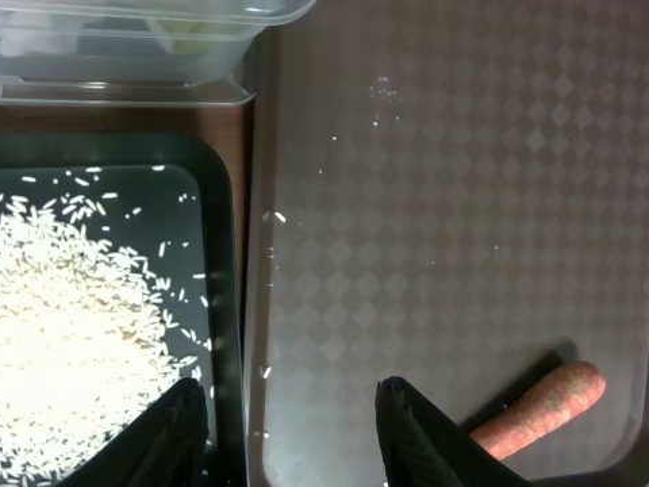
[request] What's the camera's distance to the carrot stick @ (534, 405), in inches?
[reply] 10.6
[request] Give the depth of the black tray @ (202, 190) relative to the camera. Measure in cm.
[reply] 21.3
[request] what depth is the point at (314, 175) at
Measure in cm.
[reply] 23.3
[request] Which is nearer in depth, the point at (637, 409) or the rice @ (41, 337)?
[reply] rice @ (41, 337)
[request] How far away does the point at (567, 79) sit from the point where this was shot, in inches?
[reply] 11.2
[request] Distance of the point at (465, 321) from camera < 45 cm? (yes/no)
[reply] Yes
